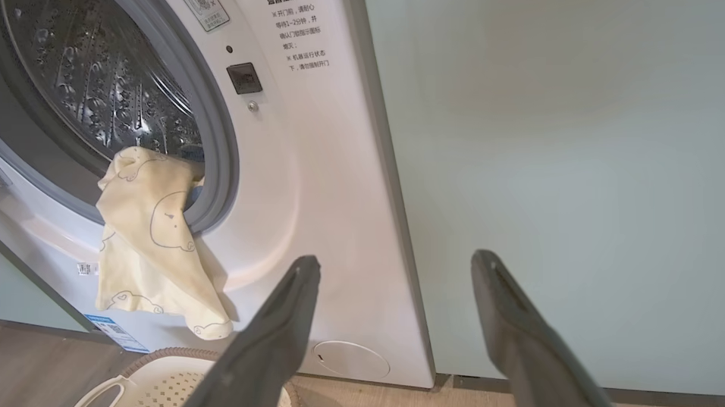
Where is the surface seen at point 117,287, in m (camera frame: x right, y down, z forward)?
(-0.309, 0.107, 0.486)

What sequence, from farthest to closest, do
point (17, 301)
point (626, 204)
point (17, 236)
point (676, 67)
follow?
point (17, 301) > point (17, 236) > point (626, 204) > point (676, 67)

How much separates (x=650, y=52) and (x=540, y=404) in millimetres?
222

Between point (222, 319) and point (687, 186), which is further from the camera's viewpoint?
point (222, 319)

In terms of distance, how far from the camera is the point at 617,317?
33.2 centimetres

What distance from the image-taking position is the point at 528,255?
1.017 ft

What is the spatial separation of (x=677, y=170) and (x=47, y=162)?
2.059 ft

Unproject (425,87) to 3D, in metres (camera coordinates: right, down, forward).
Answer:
(0.042, -0.076, 0.242)

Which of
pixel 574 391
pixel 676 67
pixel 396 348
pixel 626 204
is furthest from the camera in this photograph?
pixel 396 348

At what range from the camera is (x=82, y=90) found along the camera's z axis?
0.46 m

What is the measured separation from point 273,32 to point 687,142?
276 millimetres

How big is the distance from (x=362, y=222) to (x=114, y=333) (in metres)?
0.60

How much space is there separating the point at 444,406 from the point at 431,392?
0.089ft

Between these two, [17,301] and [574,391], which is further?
[17,301]

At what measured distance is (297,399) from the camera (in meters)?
0.42

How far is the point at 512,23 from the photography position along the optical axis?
20.5 cm

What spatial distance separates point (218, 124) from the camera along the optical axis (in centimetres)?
33.0

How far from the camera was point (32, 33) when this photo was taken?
1.386ft

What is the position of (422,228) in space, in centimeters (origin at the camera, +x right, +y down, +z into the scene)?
(5.2, 2.3, 32.1)

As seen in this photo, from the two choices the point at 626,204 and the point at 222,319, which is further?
the point at 222,319

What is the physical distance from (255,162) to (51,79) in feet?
1.00

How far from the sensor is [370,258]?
364mm

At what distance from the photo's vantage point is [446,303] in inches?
14.90
